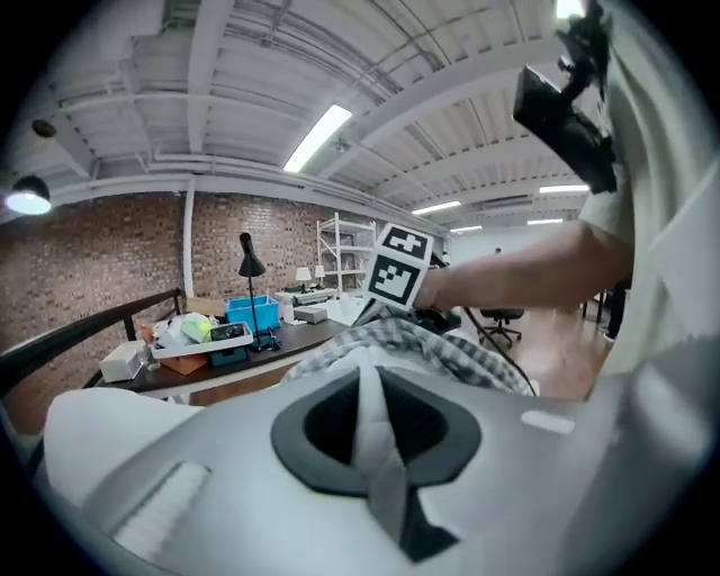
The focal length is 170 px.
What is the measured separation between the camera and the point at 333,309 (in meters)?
1.135

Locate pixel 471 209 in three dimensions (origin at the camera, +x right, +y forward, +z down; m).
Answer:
(3.166, 4.337, -2.197)

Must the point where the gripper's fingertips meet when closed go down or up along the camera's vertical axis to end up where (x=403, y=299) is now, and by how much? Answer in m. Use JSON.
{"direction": "up", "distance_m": 0.034}

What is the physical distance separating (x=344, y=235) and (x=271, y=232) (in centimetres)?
150.1

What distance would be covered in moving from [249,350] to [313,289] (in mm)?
1973

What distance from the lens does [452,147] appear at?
2178 mm

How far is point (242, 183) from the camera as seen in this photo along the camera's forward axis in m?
2.104

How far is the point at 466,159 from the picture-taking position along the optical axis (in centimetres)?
221.3

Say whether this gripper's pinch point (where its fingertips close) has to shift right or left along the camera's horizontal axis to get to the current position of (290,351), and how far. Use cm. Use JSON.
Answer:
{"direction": "left", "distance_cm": 31.9}

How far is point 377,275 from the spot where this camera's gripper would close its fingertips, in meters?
0.109

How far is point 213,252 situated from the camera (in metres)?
1.948

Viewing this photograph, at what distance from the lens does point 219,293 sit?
6.650 feet

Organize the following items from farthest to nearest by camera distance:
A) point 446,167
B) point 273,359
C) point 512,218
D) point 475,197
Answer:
point 512,218
point 475,197
point 446,167
point 273,359

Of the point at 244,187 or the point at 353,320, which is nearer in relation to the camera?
the point at 353,320

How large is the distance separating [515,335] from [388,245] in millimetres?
2972

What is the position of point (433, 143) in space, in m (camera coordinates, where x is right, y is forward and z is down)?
(1.077, 2.117, -2.207)

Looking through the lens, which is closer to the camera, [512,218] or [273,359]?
[273,359]

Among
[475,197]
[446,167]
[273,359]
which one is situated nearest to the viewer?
[273,359]

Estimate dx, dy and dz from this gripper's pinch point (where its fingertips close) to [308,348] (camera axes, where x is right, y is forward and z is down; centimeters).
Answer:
(-25.8, 60.3, 23.5)

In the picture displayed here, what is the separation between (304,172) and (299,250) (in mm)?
1390

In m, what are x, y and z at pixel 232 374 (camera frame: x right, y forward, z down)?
(-0.485, 0.487, 0.331)

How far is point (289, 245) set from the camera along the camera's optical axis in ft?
9.069

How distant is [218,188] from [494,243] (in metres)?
6.938

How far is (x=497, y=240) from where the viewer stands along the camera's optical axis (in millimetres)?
4583

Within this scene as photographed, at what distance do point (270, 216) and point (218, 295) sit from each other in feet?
4.852

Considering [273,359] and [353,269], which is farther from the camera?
[353,269]

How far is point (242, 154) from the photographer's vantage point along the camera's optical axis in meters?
1.861
